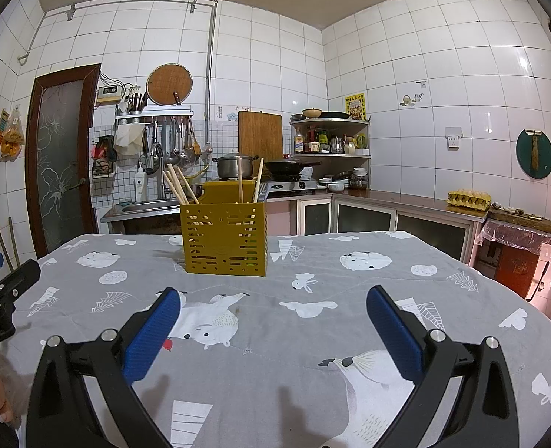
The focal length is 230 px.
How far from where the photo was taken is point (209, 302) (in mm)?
311

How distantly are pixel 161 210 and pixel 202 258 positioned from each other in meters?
0.818

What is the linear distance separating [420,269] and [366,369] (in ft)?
0.958

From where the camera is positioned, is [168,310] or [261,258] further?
[261,258]

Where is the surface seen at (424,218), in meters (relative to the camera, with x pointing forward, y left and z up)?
(1.081, -0.829, 0.029)

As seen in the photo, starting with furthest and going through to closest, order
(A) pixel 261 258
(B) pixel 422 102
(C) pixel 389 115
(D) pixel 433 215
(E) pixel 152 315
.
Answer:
(C) pixel 389 115 → (B) pixel 422 102 → (D) pixel 433 215 → (A) pixel 261 258 → (E) pixel 152 315

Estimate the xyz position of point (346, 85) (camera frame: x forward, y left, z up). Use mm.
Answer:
(1993, -747, 1444)

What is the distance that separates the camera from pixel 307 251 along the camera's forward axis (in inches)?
20.01

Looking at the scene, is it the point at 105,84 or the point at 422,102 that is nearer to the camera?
the point at 105,84

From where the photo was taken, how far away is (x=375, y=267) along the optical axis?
0.412 metres

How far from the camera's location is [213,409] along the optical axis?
14.0 cm

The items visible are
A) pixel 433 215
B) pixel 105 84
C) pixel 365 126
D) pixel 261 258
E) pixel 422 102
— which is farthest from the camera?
pixel 365 126

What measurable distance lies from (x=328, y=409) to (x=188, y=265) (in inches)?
13.55

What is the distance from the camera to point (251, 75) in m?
1.742

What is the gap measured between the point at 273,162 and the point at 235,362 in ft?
5.058

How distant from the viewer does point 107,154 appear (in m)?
1.199

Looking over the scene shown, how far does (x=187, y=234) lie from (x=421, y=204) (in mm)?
1314

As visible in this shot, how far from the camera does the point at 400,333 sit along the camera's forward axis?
0.069 meters

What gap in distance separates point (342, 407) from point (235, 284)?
26.4 cm

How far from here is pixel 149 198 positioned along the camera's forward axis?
150.9 cm

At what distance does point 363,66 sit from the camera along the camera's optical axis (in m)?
1.743

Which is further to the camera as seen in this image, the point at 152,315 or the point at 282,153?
the point at 282,153

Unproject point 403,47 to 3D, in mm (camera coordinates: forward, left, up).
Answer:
(1320, -1143, 1554)
